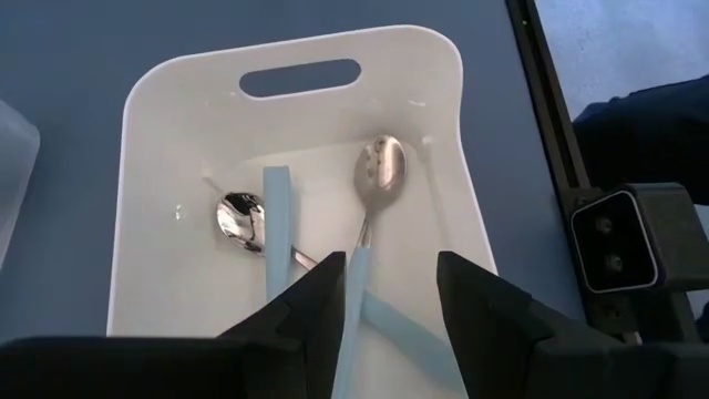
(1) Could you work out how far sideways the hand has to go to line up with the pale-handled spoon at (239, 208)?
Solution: left: 0.077 m
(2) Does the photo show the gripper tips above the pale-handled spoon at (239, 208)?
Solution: no
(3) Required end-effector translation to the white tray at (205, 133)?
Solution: left: 0.088 m, up: 0.027 m, forward: 0.086 m
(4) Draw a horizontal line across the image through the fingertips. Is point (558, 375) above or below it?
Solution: below
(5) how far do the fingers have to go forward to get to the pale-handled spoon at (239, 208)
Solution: 0.091 m
